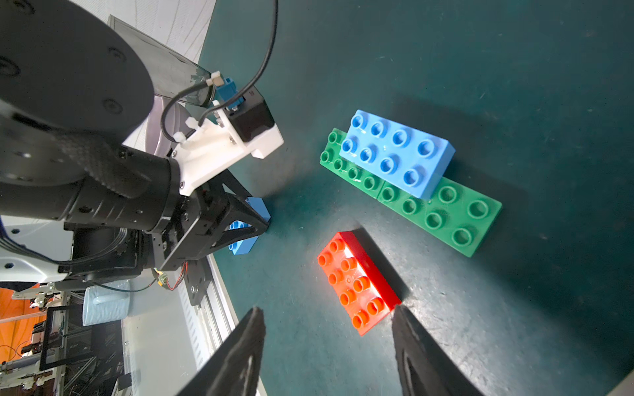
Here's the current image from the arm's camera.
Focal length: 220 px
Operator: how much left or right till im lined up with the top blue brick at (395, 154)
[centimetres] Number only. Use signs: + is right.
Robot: +4.1
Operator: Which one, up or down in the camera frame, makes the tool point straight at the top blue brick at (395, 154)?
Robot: up
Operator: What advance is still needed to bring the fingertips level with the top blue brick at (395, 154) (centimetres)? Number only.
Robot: 6.9
